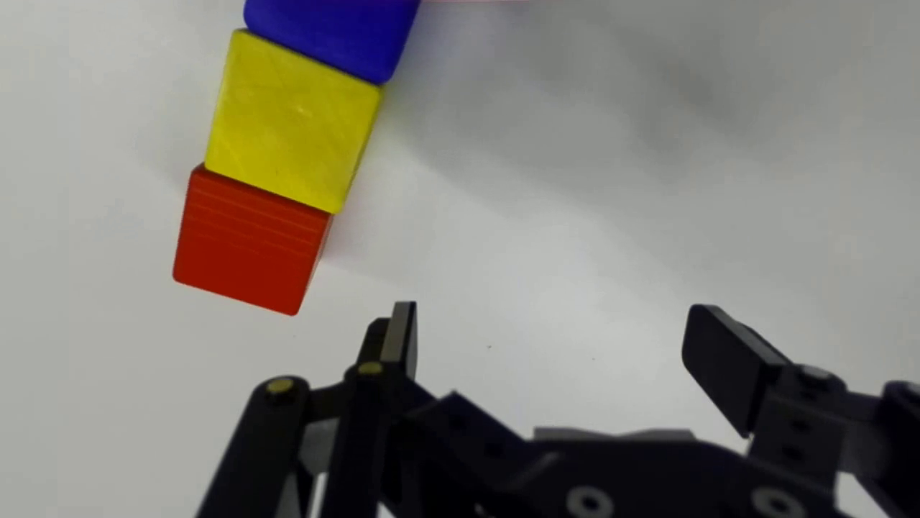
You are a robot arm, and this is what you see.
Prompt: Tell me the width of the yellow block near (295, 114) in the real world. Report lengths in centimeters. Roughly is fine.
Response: approximately 5 cm

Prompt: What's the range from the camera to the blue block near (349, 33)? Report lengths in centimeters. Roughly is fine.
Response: approximately 16 cm

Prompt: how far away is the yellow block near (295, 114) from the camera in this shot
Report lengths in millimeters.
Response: approximately 166 mm

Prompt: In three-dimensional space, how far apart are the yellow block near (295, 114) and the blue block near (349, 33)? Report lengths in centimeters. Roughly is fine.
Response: approximately 3 cm

